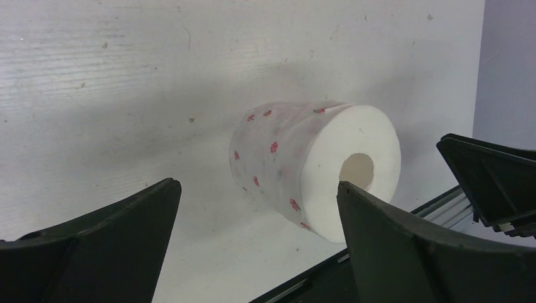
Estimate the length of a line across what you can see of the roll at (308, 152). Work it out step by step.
Actual span ~ 15.4 cm
Edge pixels: (241, 121), (393, 193)
Apparent span = sqrt((393 - 241)**2 + (193 - 121)**2) = 168 px
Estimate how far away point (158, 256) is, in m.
0.122
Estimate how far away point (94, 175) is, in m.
0.214
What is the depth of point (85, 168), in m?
0.210
